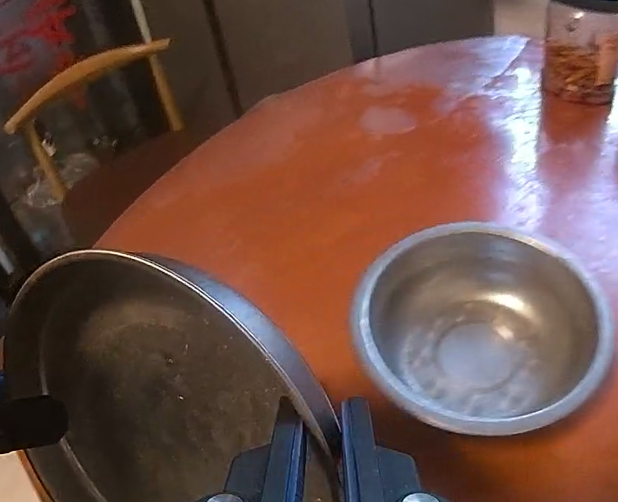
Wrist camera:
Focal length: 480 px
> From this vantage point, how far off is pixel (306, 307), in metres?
0.330 metres.
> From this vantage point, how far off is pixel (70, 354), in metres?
0.163 metres.
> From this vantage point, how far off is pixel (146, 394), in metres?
0.159 metres.
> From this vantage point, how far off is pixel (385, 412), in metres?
0.261 metres.
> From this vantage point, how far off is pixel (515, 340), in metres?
0.278 metres.
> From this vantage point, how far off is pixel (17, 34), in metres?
1.267 metres.
